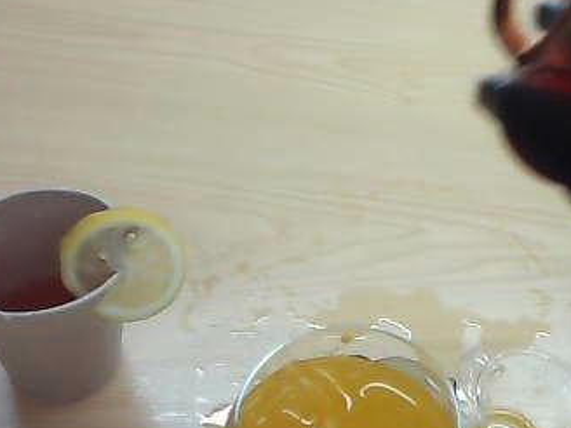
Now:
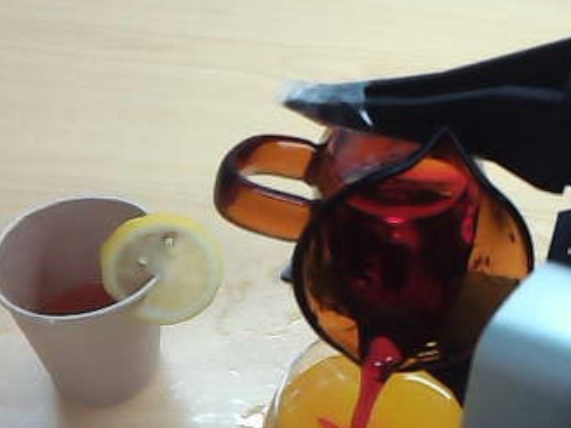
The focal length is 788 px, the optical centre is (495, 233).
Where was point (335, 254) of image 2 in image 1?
moved
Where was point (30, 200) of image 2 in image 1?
out of view
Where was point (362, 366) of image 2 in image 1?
moved
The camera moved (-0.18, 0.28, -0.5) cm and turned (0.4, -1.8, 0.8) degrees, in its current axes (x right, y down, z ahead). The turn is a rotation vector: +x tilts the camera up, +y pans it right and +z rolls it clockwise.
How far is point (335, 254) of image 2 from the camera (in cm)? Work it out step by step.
Match in image 1: it moved, so can't triangulate
Depth by eye ≈ 19.6 cm
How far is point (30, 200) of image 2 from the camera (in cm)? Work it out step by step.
Match in image 1: out of view, so can't triangulate
Depth by eye ≈ 49.4 cm
